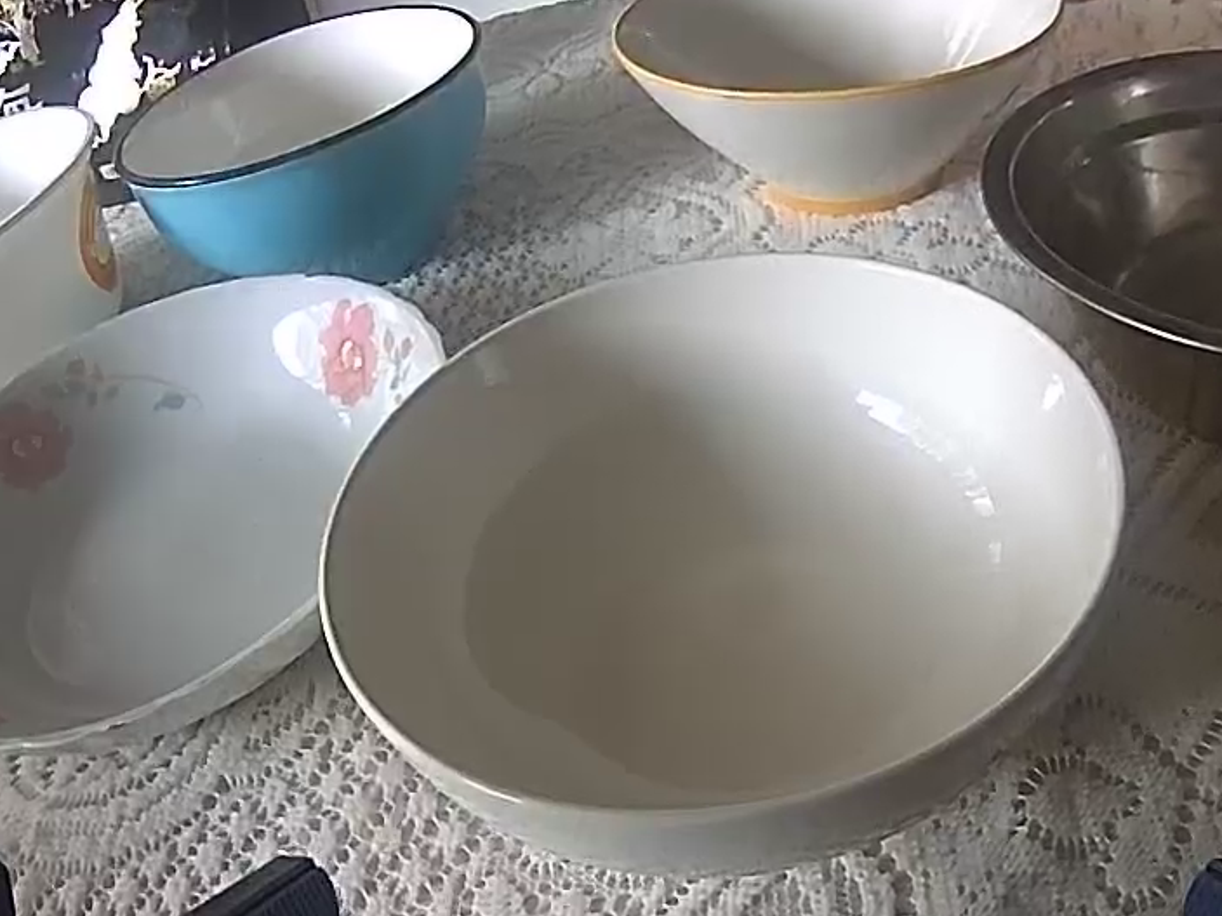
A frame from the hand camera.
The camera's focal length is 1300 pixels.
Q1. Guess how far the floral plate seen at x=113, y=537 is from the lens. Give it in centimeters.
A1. Approx. 36.2cm

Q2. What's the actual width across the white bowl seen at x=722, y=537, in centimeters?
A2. Approx. 15.5cm

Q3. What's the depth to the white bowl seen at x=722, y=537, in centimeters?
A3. Approx. 31.7cm

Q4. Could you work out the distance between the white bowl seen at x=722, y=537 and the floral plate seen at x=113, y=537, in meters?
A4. Approx. 0.193m

